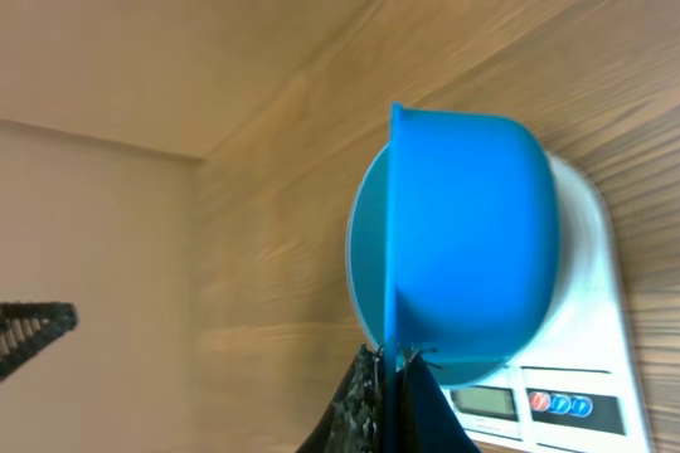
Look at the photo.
In your own frame, how far and which ways do you need to move to touch the scale at pixel (558, 403)? Give it in mm.
Answer:
right by 106 mm / down by 152 mm / forward by 128 mm
Is the blue scoop positioned to the left or right of the gripper in this frame?
Answer:
right
In camera terms, does the TCP go up or down to point at the blue scoop?
Answer:
up
